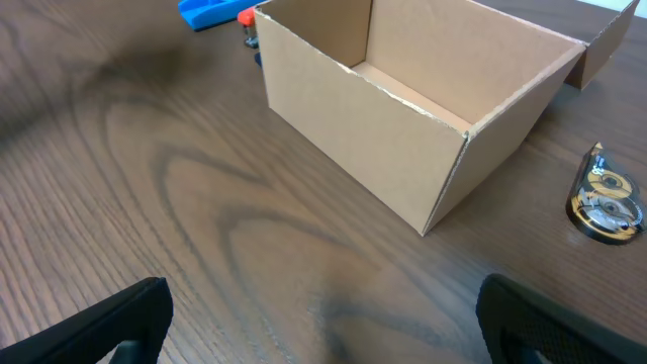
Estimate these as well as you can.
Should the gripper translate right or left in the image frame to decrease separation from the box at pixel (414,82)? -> right
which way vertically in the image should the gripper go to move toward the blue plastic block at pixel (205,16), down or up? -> up
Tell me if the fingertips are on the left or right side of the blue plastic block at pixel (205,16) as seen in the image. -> right
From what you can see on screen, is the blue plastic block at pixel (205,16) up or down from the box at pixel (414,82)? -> up
